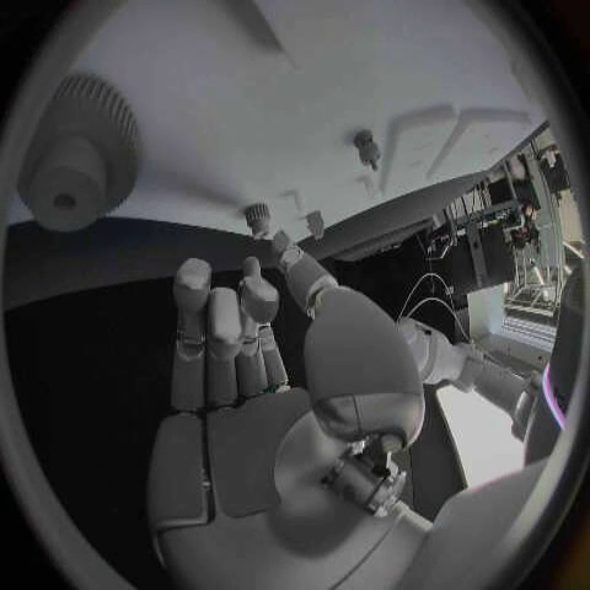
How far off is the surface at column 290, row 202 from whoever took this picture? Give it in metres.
approx. 0.152m
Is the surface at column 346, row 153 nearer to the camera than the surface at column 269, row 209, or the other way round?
the surface at column 346, row 153
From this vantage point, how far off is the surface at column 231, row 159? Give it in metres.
approx. 0.078m
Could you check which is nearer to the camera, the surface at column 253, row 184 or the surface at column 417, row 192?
the surface at column 253, row 184
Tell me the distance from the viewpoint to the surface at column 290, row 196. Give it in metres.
approx. 0.140m
